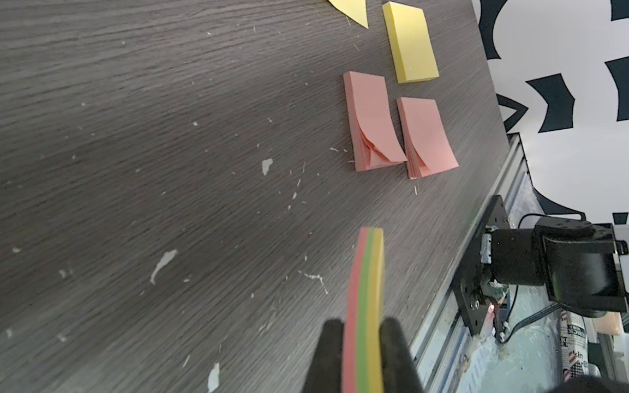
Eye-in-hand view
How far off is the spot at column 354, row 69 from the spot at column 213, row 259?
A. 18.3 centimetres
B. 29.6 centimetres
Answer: A
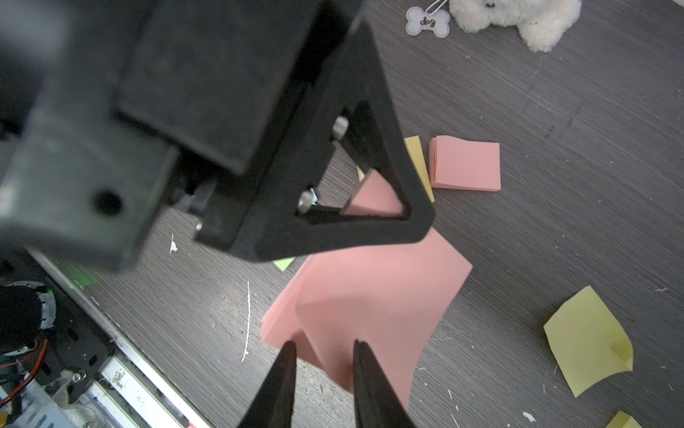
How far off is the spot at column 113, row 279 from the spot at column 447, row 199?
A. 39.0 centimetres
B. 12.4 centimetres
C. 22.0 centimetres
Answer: A
